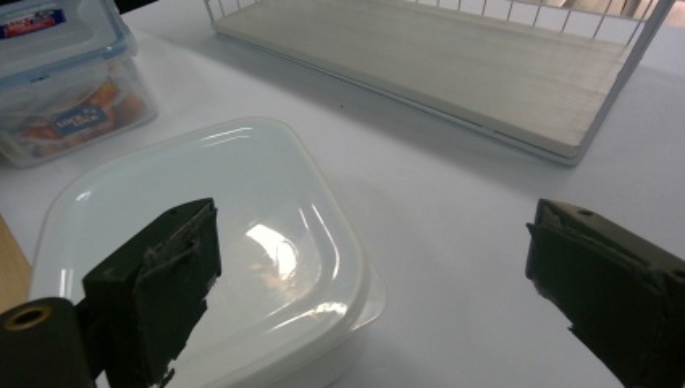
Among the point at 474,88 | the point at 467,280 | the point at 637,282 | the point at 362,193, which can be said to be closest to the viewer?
the point at 637,282

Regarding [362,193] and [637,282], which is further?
[362,193]

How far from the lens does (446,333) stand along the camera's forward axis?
0.16 m

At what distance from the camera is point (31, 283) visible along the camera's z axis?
205 mm

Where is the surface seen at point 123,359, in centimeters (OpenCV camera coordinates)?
(-3.8, 2.9, 6.0)

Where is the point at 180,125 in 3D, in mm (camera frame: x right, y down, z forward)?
(-137, -58, 297)

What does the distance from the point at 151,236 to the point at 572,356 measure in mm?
173

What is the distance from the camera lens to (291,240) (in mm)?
207

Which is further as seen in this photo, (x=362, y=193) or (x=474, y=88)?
(x=474, y=88)

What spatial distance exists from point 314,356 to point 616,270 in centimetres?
13.2

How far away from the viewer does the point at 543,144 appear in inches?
8.91

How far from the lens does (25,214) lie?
0.794ft

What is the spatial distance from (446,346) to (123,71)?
0.29m

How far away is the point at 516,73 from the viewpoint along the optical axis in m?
0.28

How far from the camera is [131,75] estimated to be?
0.27 meters

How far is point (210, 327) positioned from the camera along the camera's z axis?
6.94 inches

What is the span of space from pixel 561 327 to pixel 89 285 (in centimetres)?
18.2

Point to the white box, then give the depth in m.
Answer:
[241, 198], 0.234 m
